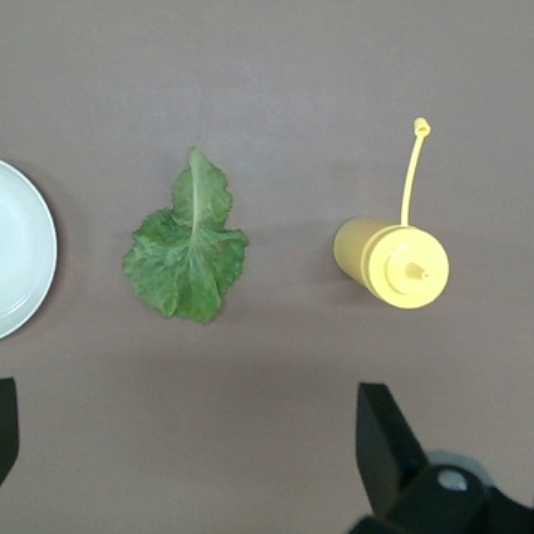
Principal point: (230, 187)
Give me the position of the yellow bottle, taking the gripper's closed fingertip point as the reference, in centimetres along the camera axes (x right, y down, z forward).
Answer:
(13.5, -0.5, 26.6)
In the camera frame (x right, y down, z forward), what are the coordinates of the green lettuce leaf if the origin is placed at the point where the gripper's fingertips meet? Use centimetres.
Answer:
(-3.7, 1.4, 41.9)
